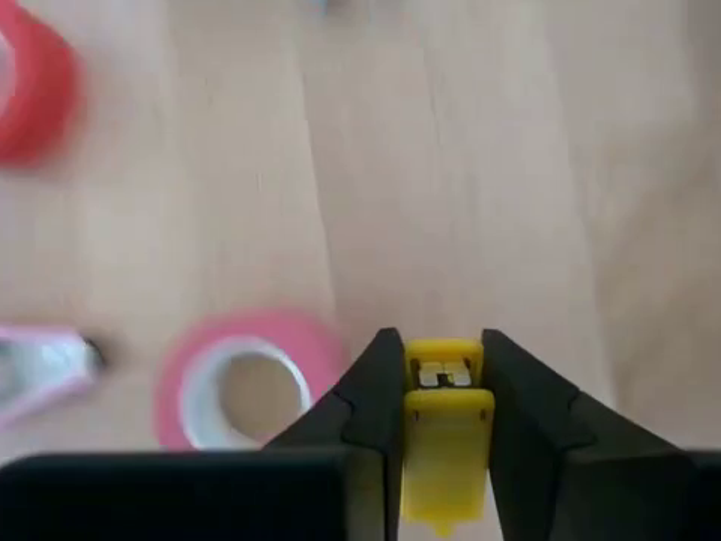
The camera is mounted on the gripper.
I want the one farther from the camera, the surface at (600, 96) or the surface at (380, 365).

The surface at (600, 96)

Which is closer to where the photo was taken from, the surface at (439, 486) or the surface at (36, 385)?

The surface at (439, 486)

So is the surface at (343, 289) further from the camera than 290 millimetres, would you say?

Nope

